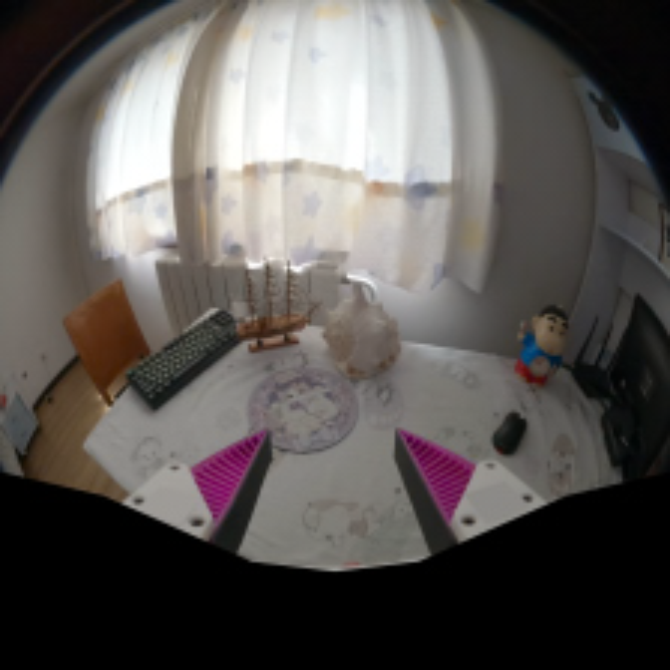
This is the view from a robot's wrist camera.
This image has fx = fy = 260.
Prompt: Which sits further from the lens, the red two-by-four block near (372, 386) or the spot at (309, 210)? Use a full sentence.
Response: This image doesn't seem to have a red two-by-four block in it.

Prompt: Where in the image do you see the table, and how far from the camera (in m)?
Response: (390, 509), 0.34 metres

Prompt: Which is the far one, the spot at (279, 426) or the spot at (390, 348)? Tell me briefly.
Response: Farther: the spot at (390, 348)

Prompt: the mouse further than 0.3 metres from cam
True or false?
Response: True

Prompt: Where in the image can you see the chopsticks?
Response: I can't see the chopsticks here.

